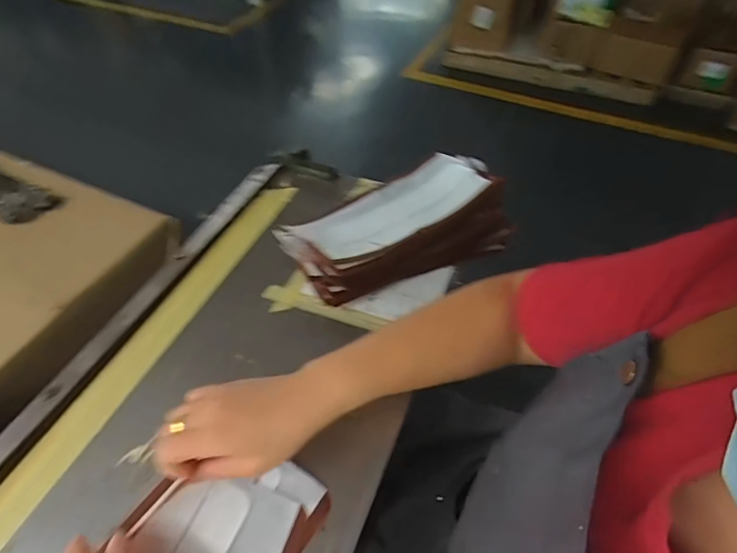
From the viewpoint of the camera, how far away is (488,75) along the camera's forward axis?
2420 millimetres

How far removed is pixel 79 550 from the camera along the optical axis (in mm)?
298

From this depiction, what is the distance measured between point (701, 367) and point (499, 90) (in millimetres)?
2349

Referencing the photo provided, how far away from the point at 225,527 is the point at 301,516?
5.6 centimetres

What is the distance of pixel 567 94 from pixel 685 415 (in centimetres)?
218.3

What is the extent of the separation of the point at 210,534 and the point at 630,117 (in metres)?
2.188

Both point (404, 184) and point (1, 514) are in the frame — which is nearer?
point (1, 514)

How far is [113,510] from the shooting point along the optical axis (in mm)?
386

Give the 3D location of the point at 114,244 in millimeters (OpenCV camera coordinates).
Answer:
(-404, -51, 737)

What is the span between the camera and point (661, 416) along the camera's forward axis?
0.228 meters

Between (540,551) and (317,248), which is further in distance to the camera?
(317,248)

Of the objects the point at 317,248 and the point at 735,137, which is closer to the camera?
the point at 317,248

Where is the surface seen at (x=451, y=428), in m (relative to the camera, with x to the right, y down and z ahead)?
(0.103, 0.188, 0.571)

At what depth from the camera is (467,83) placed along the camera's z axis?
97.42 inches

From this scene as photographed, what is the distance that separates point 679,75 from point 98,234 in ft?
6.563

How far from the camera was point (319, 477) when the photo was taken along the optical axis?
0.375m

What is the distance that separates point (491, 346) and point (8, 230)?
2.688ft

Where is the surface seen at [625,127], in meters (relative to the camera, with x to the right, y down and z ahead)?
(1.069, -0.619, 1.923)

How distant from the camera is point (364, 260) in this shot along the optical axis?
469mm

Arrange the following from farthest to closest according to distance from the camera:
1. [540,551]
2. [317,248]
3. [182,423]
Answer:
[317,248], [182,423], [540,551]

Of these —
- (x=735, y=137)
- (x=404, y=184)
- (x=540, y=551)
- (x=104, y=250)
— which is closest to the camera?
(x=540, y=551)

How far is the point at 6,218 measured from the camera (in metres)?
0.796

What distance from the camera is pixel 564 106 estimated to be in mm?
2130
